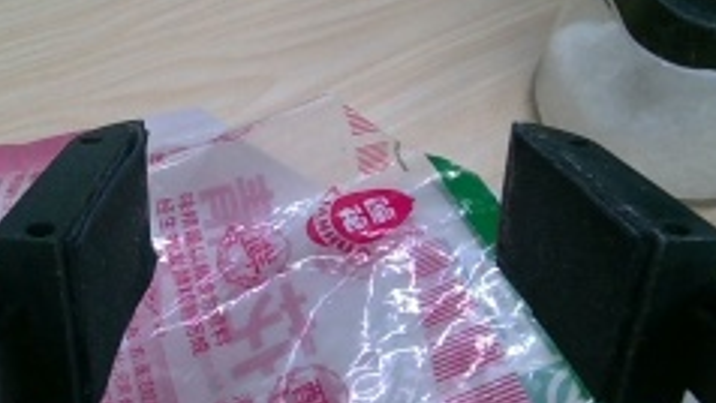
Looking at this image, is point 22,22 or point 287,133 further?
point 22,22

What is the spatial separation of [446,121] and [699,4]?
0.327ft

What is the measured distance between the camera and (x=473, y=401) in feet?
0.493

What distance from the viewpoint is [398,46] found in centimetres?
28.9

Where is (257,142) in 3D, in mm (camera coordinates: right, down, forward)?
(-29, -17, 183)

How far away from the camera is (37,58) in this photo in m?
0.256

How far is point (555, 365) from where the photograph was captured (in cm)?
15.3

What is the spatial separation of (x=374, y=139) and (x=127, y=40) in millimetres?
141

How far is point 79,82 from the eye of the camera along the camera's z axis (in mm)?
251

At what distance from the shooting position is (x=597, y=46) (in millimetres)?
227

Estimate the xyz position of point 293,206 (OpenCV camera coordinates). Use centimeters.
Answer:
(-1.8, 0.1, 18.1)

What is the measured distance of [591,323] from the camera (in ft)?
0.285

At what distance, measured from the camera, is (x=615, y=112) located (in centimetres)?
22.4

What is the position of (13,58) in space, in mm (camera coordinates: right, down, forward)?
(-143, -59, 254)

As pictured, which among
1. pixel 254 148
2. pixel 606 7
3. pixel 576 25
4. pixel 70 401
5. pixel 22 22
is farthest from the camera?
pixel 22 22

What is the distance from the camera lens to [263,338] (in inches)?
6.40

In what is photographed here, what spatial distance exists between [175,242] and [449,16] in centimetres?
19.2

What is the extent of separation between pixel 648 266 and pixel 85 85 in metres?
0.230

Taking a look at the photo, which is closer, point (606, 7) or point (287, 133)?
point (287, 133)

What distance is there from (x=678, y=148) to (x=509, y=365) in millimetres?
113

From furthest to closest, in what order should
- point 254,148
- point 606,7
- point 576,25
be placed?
point 576,25 > point 606,7 > point 254,148

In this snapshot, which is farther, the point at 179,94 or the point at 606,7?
the point at 179,94

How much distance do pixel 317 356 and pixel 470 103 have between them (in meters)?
0.148
